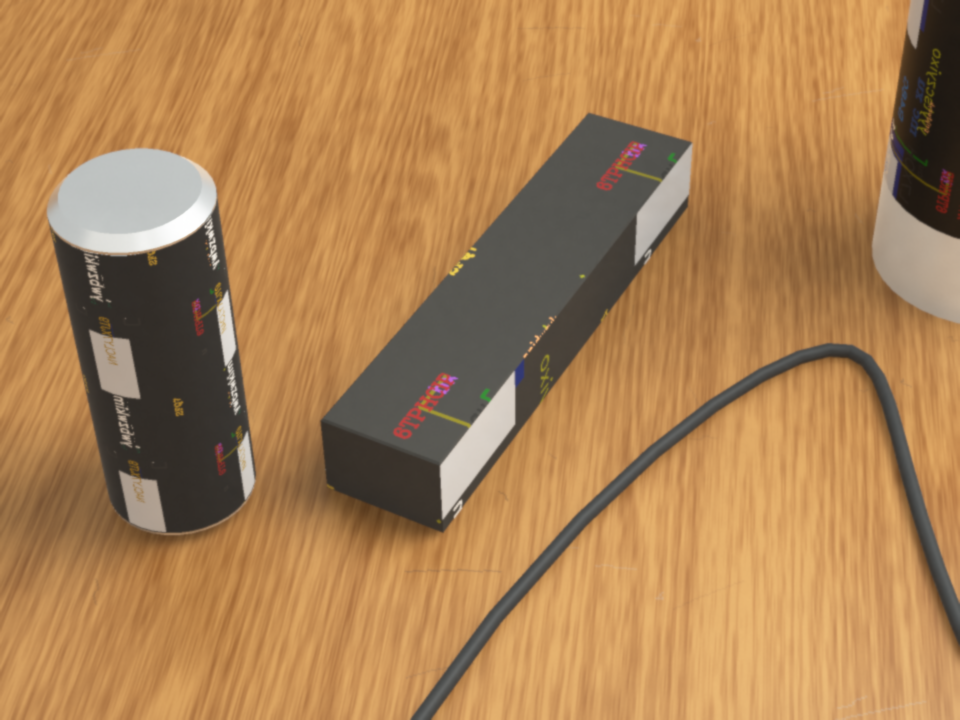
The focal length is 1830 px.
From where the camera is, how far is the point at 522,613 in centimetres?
61.6

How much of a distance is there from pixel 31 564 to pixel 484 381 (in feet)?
0.560

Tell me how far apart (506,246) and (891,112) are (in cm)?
22.7

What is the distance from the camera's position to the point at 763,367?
698mm

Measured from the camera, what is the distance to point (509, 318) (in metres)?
0.677

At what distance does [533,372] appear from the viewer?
67.5 cm

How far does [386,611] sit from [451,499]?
48mm

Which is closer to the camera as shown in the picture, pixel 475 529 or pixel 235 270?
pixel 475 529

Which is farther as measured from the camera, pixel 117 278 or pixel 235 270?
pixel 235 270

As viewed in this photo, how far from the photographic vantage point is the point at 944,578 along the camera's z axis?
2.026ft

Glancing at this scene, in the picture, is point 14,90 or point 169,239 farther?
point 14,90

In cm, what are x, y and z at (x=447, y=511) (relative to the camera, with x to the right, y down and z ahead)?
(-1.1, 5.3, 64.1)

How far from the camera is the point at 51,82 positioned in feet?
2.836

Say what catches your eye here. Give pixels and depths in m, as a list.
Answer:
- can (155, 337): 0.580 m

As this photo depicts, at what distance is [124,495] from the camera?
63.4 cm

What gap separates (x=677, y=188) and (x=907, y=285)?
103mm

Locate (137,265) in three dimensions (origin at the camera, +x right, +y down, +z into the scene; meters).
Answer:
(-0.105, -0.029, 0.560)

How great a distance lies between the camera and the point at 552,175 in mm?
743
